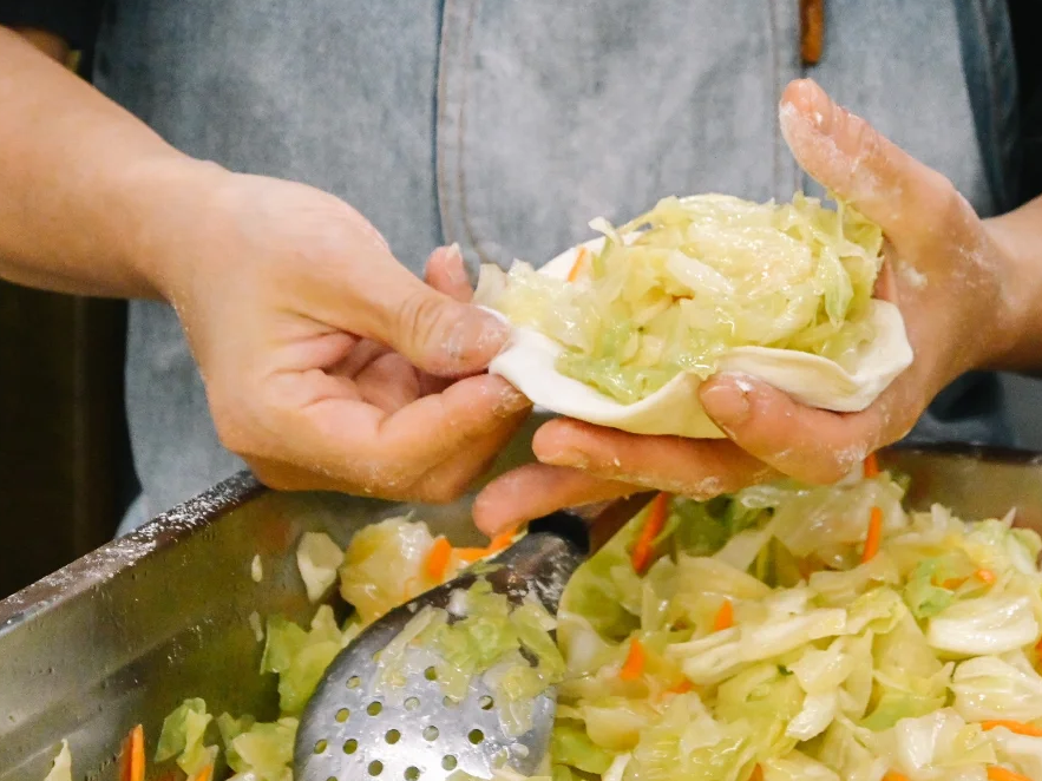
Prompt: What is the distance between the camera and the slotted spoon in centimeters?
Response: Looks like 80.3 cm.

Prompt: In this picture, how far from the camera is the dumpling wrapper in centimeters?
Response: I'd say 75.6 cm.

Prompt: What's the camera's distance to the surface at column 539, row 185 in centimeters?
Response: The depth is 94.9 cm.

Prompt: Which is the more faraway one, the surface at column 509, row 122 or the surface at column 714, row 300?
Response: The surface at column 509, row 122 is the farther one.

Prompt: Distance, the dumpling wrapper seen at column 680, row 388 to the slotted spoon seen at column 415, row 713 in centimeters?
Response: I'd say 14.0 cm.

